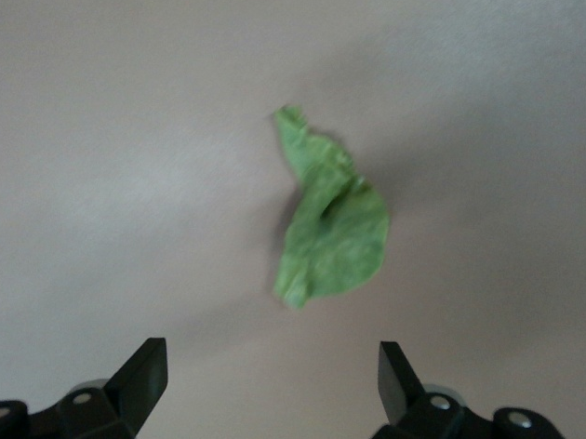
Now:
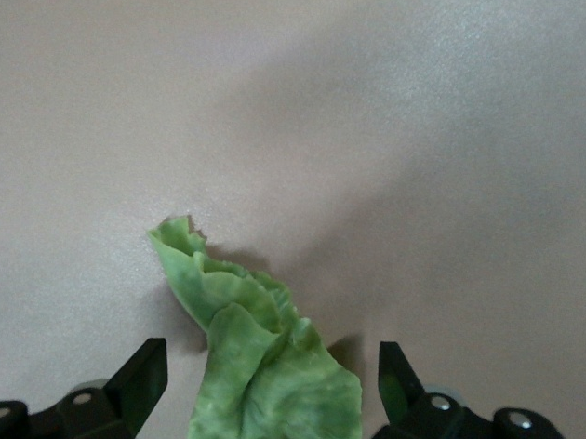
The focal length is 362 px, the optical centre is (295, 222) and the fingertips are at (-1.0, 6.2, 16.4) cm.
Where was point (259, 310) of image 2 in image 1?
[338, 166]
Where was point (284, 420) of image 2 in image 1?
[340, 239]
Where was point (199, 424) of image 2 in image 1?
[294, 227]
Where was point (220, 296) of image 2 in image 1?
[315, 154]
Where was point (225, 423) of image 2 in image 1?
[309, 230]
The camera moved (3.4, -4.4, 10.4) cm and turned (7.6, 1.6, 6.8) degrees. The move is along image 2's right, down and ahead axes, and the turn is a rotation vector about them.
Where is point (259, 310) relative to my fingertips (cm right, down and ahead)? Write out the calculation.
Same point in image 1: (338, 166)
Lens distortion: small
Corrected for the turn = (338, 166) rotated by (-7.6, -1.6, -6.8) degrees = (323, 210)
Disparity in y = 210 − 310 = -100 px
Pixels from centre = 210 − 222 = -12 px
Depth = (focal length × move down − pixels from centre × move ahead) / disparity = (362 × (-4.4) − (-12) × 10.4) / (-100) = (-1592.8 − (-124.8)) / (-100) = -1468 / (-100) = 14.7 cm
Right of the camera = (x − centre x) × depth / focal length = (259 − 295) × 14.7 / 362 = -1.5 cm
Down from the camera = (y − centre y) × depth / focal length = (310 − 222) × 14.7 / 362 = 3.6 cm
Offset = (right, down, depth) − fingertips = (-1.5, 3.6, 14.7) − (-1.0, 6.2, 16.4) = (-0.5, -2.6, -1.7) cm
Would the fingertips close on that exact spot? no
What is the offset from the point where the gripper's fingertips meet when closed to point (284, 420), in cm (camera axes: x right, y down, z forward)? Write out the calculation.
Same point in image 1: (340, 239)
Lens distortion: small
Corrected for the turn = (340, 239) rotated by (-7.6, -1.6, -6.8) degrees = (335, 283)
Disparity in y = 283 − 420 = -137 px
Pixels from centre = 283 − 222 = 61 px
Depth = (focal length × move down − pixels from centre × move ahead) / disparity = (362 × (-4.4) − 61 × 10.4) / (-137) = (-1592.8 − 634.4) / (-137) = -2227.2 / (-137) = 16.3 cm
Right of the camera = (x − centre x) × depth / focal length = (284 − 295) × 16.3 / 362 = -0.5 cm
Down from the camera = (y − centre y) × depth / focal length = (420 − 222) × 16.3 / 362 = 8.9 cm
Offset = (right, down, depth) − fingertips = (-0.5, 8.9, 16.3) − (-1.0, 6.2, 16.4) = (0.5, 2.7, -0.1) cm
Would the fingertips close on that exact spot? no
